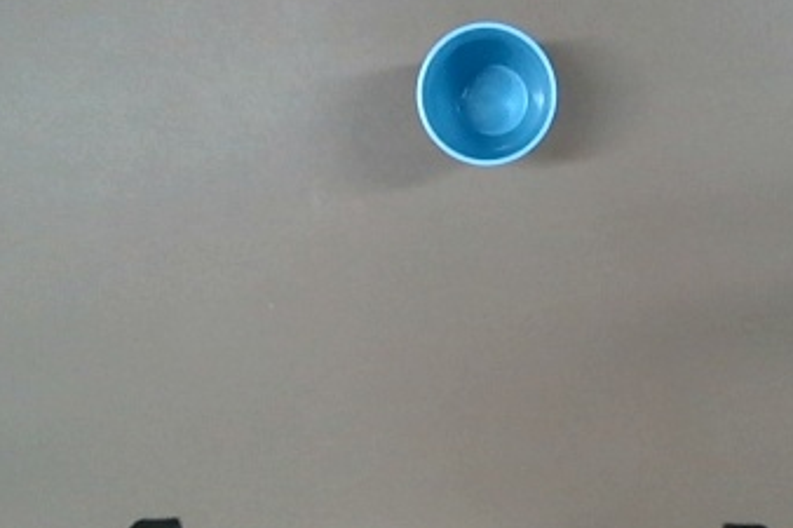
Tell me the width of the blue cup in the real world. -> 8.0 cm
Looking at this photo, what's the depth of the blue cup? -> 56.8 cm
